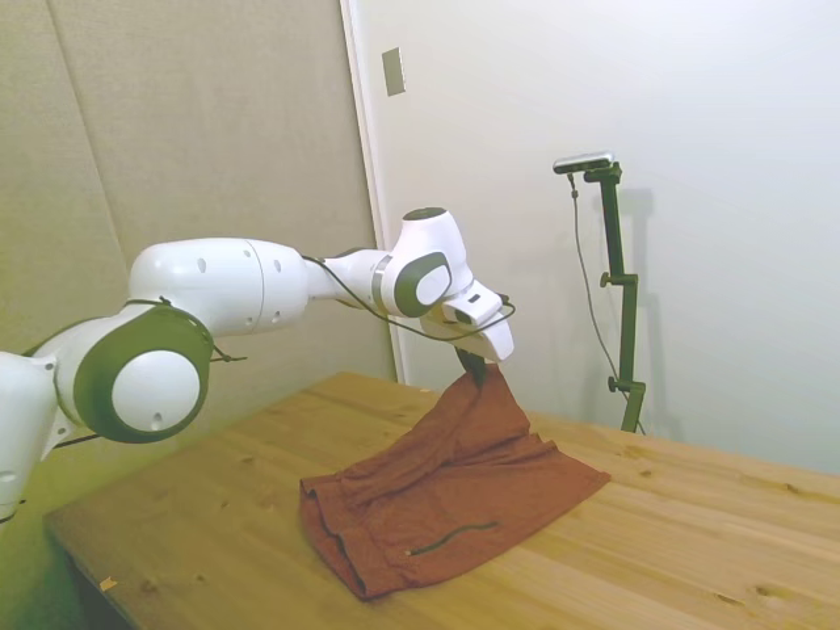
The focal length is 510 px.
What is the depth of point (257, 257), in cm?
54.5
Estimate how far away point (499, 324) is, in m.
0.801
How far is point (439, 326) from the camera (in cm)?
90.8
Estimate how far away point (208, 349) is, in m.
0.484
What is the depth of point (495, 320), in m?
0.800
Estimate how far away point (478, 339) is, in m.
0.831
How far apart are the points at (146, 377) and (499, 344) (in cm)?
51.9
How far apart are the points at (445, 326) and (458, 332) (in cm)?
3.2
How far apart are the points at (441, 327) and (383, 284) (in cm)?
20.9
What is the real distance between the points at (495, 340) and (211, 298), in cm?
43.7
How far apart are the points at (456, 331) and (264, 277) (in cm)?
40.4
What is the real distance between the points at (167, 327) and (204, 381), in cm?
5.7
